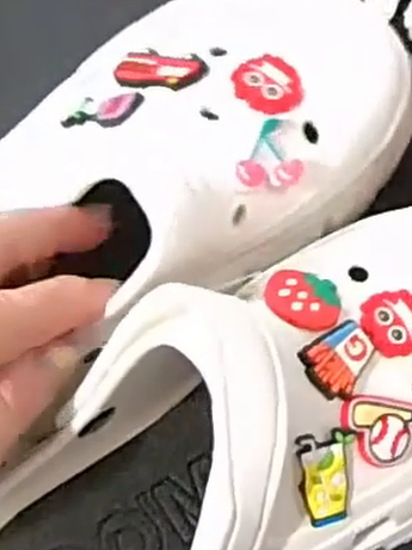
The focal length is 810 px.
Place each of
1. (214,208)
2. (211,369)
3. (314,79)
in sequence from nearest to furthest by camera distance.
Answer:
(211,369)
(214,208)
(314,79)

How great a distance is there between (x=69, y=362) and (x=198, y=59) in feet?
0.36

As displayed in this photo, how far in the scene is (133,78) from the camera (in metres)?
0.30

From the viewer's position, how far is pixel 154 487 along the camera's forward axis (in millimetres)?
282

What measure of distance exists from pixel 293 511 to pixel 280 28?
0.17 metres

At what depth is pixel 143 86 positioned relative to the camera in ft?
0.96

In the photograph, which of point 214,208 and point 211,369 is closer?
point 211,369

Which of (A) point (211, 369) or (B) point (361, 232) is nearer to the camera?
(A) point (211, 369)

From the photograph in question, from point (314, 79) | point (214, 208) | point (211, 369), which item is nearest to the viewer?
point (211, 369)

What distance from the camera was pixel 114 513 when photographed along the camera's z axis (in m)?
0.28

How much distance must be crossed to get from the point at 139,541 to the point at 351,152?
15.5 centimetres

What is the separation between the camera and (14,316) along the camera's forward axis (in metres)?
0.25

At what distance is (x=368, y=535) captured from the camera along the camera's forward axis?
0.27 meters

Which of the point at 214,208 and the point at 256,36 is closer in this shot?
the point at 214,208

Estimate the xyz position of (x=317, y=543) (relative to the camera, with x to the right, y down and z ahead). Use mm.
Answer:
(37, 89, 258)

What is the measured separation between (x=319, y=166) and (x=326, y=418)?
0.09 m

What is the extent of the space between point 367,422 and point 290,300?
4.6cm

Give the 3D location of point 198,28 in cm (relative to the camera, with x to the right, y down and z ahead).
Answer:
(-0.2, -8.6, 31.1)

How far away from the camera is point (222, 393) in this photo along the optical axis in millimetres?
226

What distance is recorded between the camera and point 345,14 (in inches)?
12.01

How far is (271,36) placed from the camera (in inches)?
11.72

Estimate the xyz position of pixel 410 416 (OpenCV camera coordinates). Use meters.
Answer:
(0.067, 0.046, 0.258)

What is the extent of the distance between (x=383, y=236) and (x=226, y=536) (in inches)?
4.80
